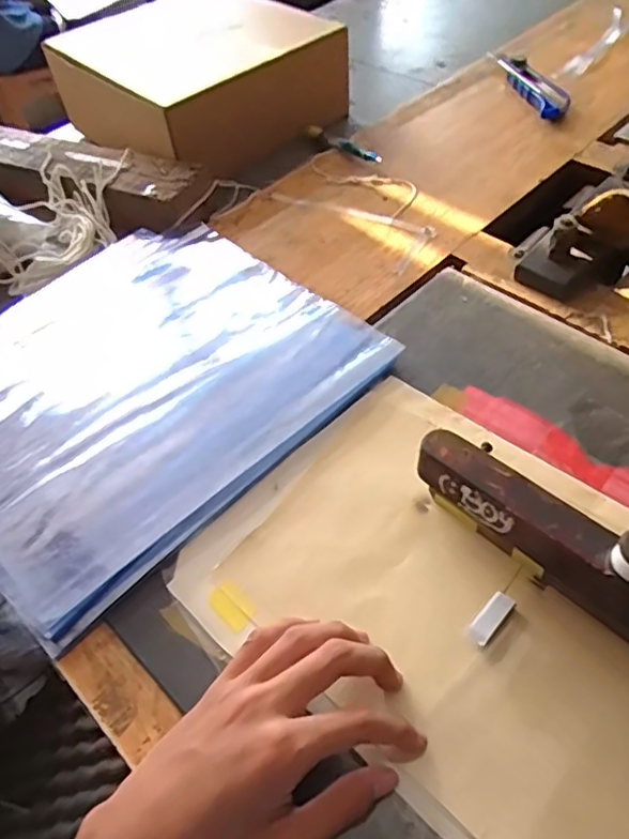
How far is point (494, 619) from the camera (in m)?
0.347
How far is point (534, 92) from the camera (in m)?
0.754
